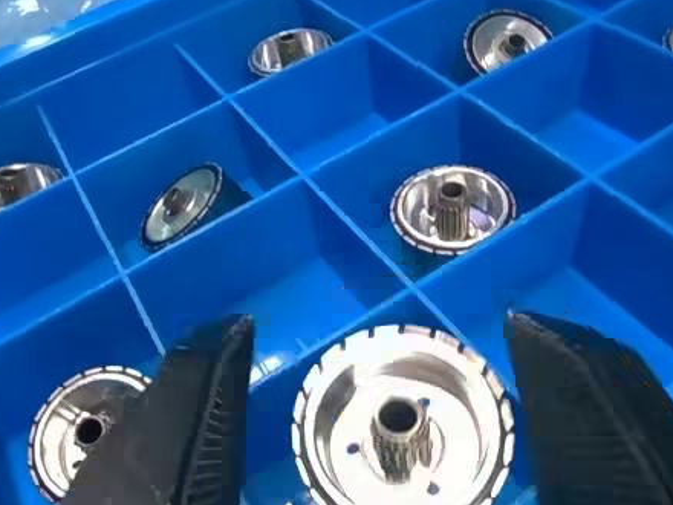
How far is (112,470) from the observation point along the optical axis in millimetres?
64

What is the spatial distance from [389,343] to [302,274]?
0.073 meters

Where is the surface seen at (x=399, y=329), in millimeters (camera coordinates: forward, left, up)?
(129, -13, -16)

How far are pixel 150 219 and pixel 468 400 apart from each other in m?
0.124

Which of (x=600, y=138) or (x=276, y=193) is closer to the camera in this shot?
(x=276, y=193)

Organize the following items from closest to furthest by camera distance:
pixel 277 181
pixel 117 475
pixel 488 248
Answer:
1. pixel 117 475
2. pixel 488 248
3. pixel 277 181

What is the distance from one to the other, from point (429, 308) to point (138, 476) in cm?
9.4

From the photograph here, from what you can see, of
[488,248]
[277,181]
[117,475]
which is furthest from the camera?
[277,181]

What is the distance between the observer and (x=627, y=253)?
0.536ft

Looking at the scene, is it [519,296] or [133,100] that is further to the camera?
[133,100]

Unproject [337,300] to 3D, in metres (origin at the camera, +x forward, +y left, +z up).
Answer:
(0.190, 0.000, -0.015)

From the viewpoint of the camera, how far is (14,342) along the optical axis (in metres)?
0.152

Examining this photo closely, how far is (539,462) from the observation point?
9.4 centimetres

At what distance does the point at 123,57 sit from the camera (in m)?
0.226

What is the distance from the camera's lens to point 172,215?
18.9 cm

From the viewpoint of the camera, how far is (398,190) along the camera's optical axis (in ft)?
0.599

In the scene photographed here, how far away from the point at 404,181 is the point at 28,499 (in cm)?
14.6

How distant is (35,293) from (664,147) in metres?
0.203

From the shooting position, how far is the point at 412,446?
0.361ft

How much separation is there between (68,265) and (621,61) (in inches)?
7.90

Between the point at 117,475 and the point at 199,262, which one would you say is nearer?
the point at 117,475

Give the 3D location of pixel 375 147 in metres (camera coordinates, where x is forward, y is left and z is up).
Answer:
(0.186, -0.012, 0.032)

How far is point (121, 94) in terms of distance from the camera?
0.765 ft
